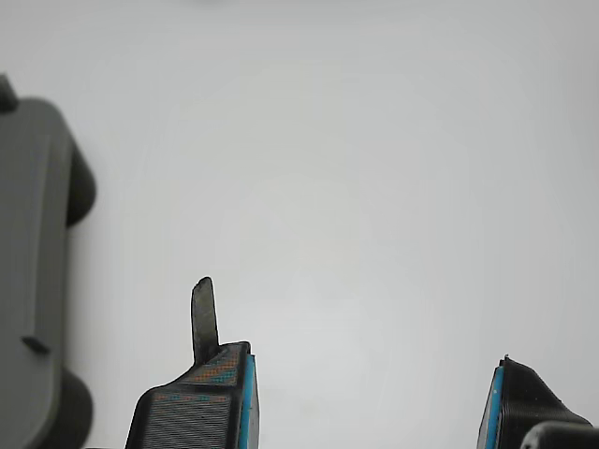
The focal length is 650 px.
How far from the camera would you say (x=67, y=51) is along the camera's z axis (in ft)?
1.218

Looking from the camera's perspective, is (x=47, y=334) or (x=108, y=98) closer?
(x=47, y=334)

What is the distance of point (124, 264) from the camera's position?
1.009ft

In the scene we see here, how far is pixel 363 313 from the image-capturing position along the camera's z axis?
0.970 feet

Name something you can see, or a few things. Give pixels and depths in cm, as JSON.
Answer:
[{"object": "holder", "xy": [33, 271], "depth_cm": 22.8}]

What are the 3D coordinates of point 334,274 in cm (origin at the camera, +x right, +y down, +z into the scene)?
(1.1, 1.6, 30.4)

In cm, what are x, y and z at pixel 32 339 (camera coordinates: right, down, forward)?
(-10.4, 3.7, 21.7)

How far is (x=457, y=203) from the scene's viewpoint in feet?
1.051

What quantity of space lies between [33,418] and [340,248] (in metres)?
0.165

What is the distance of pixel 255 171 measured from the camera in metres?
0.328

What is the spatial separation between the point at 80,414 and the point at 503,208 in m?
0.230

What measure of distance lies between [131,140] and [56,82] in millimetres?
77

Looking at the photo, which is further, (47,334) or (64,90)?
(64,90)

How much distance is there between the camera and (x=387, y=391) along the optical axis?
0.919ft

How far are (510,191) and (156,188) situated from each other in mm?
184

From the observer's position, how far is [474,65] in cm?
36.1

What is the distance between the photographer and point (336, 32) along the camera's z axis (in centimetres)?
37.1
